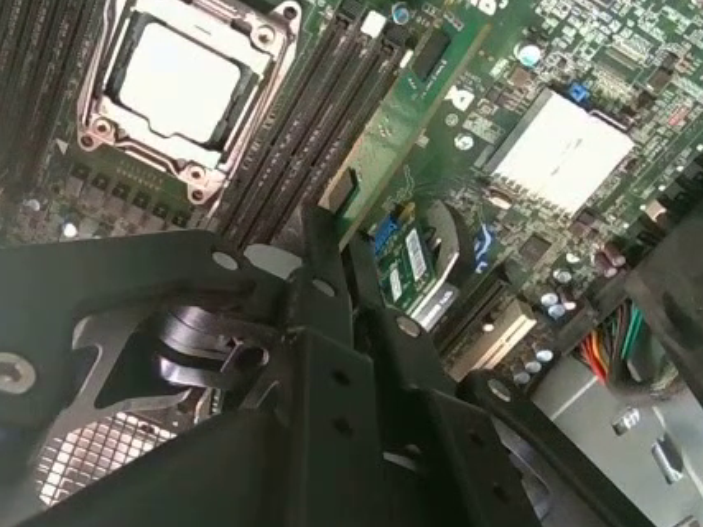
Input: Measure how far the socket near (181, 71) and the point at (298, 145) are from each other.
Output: 59 mm
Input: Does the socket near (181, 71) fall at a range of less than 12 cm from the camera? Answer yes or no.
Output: No
